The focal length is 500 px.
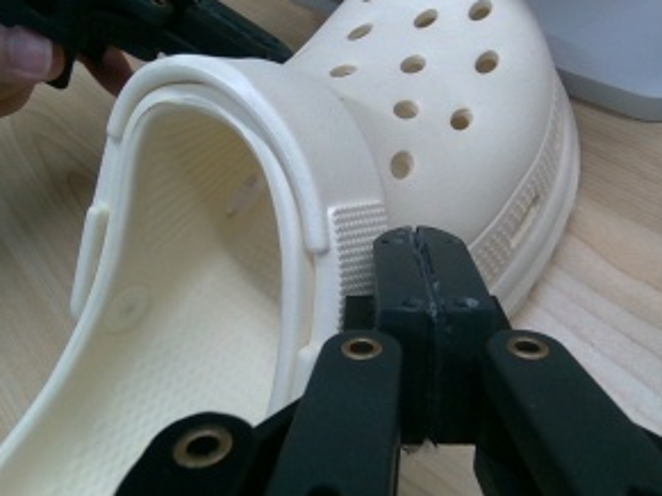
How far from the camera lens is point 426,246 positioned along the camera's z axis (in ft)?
0.329

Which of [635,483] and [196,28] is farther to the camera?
[196,28]

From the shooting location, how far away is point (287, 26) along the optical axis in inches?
11.20

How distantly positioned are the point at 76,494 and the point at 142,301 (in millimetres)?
62

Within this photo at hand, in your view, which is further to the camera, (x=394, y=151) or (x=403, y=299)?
(x=394, y=151)

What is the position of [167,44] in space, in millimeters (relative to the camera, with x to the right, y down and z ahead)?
(-54, -67, 167)

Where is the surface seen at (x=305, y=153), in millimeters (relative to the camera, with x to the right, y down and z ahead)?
(-5, -18, 96)

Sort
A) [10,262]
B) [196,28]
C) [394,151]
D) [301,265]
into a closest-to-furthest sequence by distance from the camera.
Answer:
[301,265]
[394,151]
[196,28]
[10,262]

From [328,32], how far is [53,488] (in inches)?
6.63

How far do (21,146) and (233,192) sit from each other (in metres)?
0.203

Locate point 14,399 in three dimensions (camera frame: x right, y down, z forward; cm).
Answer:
(-13.0, 6.2, 21.6)

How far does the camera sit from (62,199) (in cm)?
27.0

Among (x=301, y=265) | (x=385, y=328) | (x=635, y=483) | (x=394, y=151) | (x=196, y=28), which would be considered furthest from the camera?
(x=196, y=28)

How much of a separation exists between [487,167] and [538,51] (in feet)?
0.180

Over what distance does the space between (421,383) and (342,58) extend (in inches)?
4.61

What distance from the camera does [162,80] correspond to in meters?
0.119

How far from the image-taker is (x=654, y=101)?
0.175 m

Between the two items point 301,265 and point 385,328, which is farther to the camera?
point 301,265

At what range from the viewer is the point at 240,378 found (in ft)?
0.583

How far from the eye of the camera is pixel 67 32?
155 millimetres

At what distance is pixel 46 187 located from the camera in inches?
10.97

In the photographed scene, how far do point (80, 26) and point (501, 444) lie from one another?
16.2cm

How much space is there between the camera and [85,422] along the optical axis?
167 millimetres
